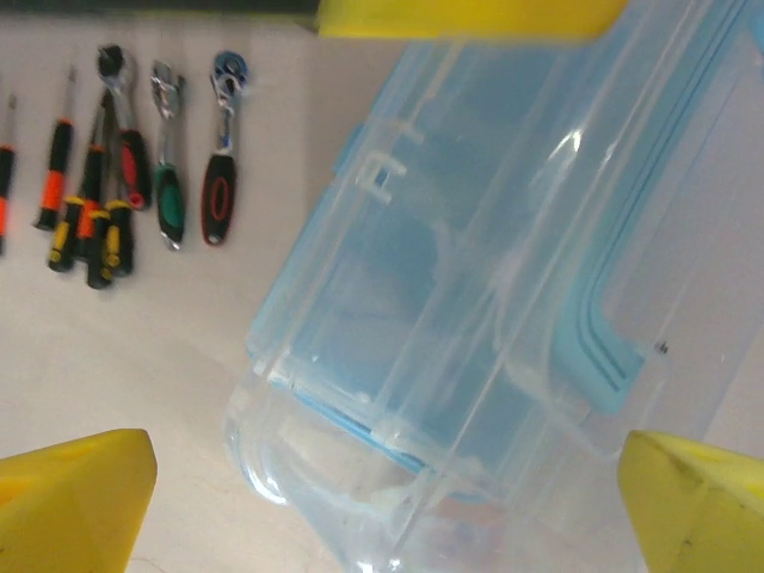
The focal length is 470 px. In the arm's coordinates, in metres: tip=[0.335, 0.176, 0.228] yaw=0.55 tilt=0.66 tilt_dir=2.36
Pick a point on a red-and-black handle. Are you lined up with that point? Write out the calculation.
Red-and-black handle: pixel (219, 191)
Spot straight below the gripper: (444, 397)
Error right in the image ≈ -0.158 m
Error up in the image ≈ 0.142 m
Image right, in the arm's axes = (cos(yaw), sin(yaw)) = (cos(0.55), sin(0.55)) = (0.853, 0.523)
Image up, in the arm's axes = (-sin(yaw), cos(yaw)) = (-0.523, 0.853)
Move = error right × image right + error up × image up = -0.158 × (0.853, 0.523) + 0.142 × (-0.523, 0.853) = (-0.209, 0.038) m
New position = tip + move = (0.335, 0.176) + (-0.209, 0.038) = (0.126, 0.214) m
Distance to move = √((-0.209)² + 0.038²) = 0.212 m
Lined up (within 0.02 m)? 0.212 ≥ 0.02, so no
